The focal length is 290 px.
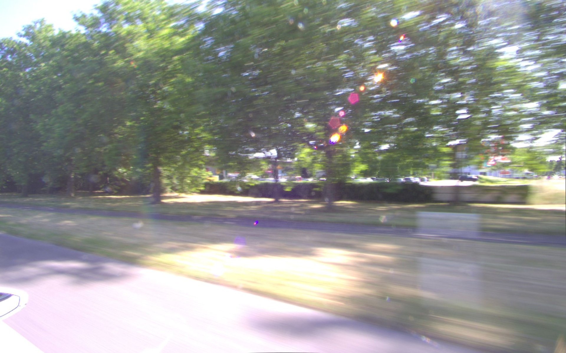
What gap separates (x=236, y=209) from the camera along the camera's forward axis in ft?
60.5

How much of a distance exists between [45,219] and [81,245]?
25.1ft

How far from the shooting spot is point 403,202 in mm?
22620

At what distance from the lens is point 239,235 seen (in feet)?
26.8

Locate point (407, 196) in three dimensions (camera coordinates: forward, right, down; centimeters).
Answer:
(2226, 956, 106)

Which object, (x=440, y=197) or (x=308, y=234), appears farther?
(x=440, y=197)

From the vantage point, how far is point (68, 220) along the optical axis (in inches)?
464

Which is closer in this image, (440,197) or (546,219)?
(546,219)

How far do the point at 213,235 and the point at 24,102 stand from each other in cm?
2877

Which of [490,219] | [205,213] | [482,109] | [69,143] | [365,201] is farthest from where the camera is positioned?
[365,201]

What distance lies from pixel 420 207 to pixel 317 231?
13.3 m

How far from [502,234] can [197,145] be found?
62.5ft

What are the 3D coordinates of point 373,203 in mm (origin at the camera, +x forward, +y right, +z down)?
(22905, 7123, 1635)

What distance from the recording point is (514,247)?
21.1ft

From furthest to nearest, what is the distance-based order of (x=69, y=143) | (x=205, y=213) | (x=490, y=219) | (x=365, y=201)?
(x=365, y=201) → (x=69, y=143) → (x=205, y=213) → (x=490, y=219)

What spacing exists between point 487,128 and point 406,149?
7.26 metres

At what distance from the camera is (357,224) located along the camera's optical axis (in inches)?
431

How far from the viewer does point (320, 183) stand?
26753mm

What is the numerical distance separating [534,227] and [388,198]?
13.6m

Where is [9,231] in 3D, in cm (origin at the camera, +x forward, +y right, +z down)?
(946, -895, 157)

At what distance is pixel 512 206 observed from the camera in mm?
18473

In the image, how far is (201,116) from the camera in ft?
40.0
